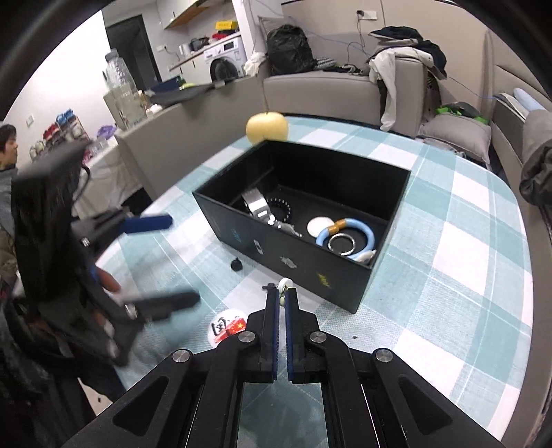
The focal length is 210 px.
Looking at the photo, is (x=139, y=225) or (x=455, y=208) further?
(x=455, y=208)

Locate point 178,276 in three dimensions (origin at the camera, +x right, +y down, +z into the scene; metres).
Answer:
(-0.118, 0.042, 0.220)

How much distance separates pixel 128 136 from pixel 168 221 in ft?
0.899

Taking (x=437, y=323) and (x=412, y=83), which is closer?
(x=437, y=323)

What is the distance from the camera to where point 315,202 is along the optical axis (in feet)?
0.839

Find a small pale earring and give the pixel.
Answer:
[285,284]

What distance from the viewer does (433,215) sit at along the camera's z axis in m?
0.213

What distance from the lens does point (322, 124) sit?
1.409 feet

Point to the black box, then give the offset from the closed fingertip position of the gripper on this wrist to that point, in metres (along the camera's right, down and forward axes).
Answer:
(345, 289), offset (0.043, -0.001, 0.013)

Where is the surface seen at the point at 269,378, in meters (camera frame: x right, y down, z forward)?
(-0.005, 0.052, 0.067)

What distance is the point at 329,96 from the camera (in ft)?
3.704

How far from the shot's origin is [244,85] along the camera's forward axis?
41.8 centimetres

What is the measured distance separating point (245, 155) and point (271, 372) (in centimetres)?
21.6

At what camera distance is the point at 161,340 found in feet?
0.559

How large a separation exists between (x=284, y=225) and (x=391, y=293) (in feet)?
0.412

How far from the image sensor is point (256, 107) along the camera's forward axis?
0.476 m

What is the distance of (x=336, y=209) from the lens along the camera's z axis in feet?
0.796

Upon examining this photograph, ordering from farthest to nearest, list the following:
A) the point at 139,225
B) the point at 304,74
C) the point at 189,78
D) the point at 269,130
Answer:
the point at 189,78, the point at 304,74, the point at 269,130, the point at 139,225

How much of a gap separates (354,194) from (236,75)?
7.009 ft
